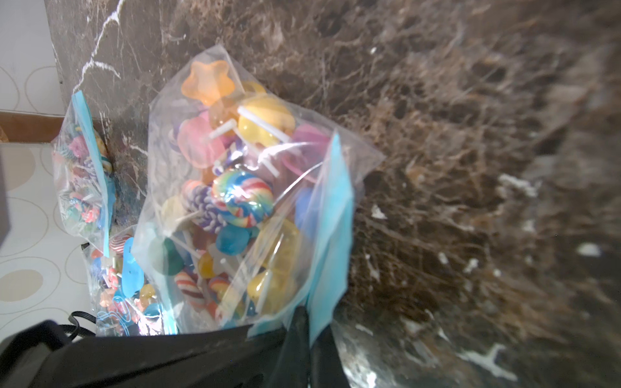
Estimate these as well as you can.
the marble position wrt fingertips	Right 46 mm, up 85 mm, forward 3 mm.
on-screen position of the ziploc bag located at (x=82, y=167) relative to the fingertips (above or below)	Above.
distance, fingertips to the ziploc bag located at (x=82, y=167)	315 mm.
